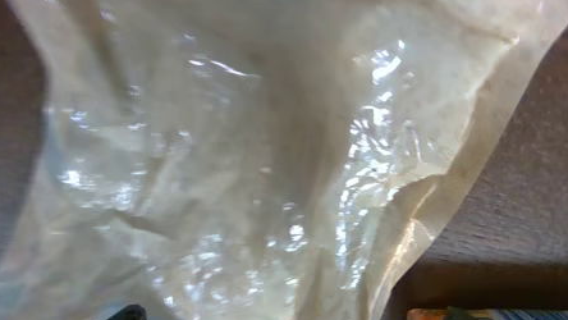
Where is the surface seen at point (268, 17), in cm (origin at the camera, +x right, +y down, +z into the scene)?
(-0.5, -4.7, 13.9)

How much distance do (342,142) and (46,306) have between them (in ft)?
0.431

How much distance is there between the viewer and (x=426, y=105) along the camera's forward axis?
14.3cm

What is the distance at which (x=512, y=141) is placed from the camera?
14.5cm

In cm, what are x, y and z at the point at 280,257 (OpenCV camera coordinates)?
(-0.1, 3.7, 15.5)

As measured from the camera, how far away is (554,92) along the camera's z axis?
141 mm

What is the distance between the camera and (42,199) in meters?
0.153

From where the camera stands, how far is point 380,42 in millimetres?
140

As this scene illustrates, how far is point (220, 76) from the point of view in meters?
0.143

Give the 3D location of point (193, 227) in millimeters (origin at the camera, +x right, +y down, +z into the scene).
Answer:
(-33, 25, 154)

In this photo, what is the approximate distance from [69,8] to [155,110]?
4.3 cm

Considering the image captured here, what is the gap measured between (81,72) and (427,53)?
11.8cm

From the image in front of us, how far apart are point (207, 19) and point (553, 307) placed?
0.550 ft

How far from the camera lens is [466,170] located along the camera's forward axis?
0.147 metres

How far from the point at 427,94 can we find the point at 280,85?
0.166 ft

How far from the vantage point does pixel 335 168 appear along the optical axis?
0.487 ft

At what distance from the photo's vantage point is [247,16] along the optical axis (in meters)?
0.139

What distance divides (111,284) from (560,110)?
176mm
